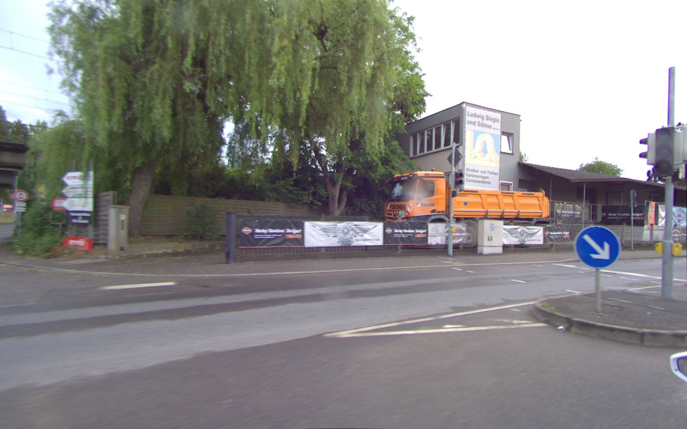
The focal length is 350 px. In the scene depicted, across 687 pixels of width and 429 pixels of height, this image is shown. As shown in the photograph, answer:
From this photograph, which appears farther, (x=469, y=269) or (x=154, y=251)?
(x=154, y=251)

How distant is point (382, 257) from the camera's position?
12062mm

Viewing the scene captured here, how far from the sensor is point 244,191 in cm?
2034

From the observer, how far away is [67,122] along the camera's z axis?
1383 cm

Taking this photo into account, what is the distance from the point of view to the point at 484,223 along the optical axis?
1463 cm

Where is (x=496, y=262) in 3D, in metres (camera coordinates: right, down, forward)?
(5.20, 1.51, 12.20)

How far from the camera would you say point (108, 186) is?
1390 centimetres

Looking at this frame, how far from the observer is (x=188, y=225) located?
15.4 metres

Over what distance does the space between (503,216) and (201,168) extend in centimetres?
1687

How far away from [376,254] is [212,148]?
357 inches

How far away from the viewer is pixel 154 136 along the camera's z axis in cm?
1344

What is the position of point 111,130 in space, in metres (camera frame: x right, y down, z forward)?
(-8.14, -2.90, 12.23)

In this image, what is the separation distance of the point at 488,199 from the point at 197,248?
13.3 m

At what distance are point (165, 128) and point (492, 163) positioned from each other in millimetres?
19109

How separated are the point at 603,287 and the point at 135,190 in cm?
1592

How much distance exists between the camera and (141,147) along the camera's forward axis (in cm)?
1299

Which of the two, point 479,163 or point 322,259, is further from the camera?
point 479,163

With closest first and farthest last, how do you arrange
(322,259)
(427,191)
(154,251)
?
1. (322,259)
2. (154,251)
3. (427,191)

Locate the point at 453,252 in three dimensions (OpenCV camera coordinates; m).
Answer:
(4.29, 1.38, 14.03)

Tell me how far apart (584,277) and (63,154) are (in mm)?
18411

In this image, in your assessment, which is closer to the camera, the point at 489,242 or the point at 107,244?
the point at 107,244

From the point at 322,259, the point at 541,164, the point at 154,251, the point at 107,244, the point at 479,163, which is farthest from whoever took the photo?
the point at 541,164

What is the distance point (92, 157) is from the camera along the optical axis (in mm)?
12719
